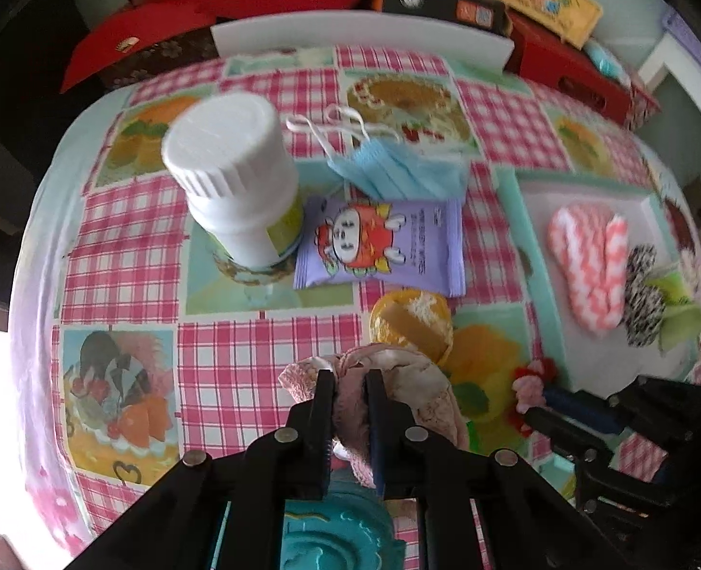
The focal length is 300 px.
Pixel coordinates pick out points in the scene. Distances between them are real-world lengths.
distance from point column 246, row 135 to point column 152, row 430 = 188 millimetres
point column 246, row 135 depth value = 97 millimetres
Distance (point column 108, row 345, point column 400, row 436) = 208 millimetres
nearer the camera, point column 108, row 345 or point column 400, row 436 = point column 400, row 436
